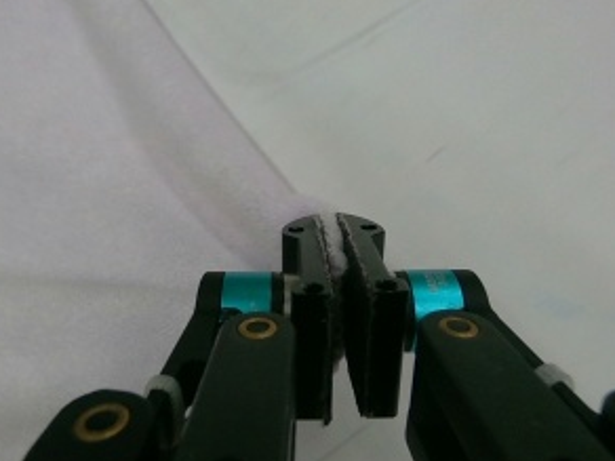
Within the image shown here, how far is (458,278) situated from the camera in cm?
8.6

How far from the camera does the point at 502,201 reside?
0.469 feet

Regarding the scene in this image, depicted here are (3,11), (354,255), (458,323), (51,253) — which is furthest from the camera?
(3,11)

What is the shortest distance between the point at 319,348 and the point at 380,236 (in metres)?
0.03

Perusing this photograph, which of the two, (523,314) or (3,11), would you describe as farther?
(3,11)

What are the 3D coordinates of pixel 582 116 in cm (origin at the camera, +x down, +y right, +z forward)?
(-3.7, 8.9, 15.4)

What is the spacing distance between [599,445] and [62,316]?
137mm

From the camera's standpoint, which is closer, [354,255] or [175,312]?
[354,255]

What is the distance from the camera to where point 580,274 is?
0.431 feet

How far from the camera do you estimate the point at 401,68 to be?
169 millimetres

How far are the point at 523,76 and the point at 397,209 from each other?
2.72 inches

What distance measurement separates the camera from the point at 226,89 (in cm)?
17.2

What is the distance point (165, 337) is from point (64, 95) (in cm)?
11.2

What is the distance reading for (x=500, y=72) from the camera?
0.17m

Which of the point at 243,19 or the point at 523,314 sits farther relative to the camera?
the point at 243,19

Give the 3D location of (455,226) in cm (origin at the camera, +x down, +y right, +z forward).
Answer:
(-0.1, 4.4, 14.0)

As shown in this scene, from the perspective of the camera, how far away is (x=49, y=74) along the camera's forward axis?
7.25 inches

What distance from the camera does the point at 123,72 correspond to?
0.593ft

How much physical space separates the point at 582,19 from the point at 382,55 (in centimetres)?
7.4

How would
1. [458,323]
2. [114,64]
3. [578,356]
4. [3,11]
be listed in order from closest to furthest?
1. [458,323]
2. [578,356]
3. [114,64]
4. [3,11]

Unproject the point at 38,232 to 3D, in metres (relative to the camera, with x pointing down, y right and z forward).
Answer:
(0.001, -0.091, 0.150)

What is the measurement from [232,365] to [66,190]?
12.6 centimetres

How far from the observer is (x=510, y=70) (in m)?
0.17
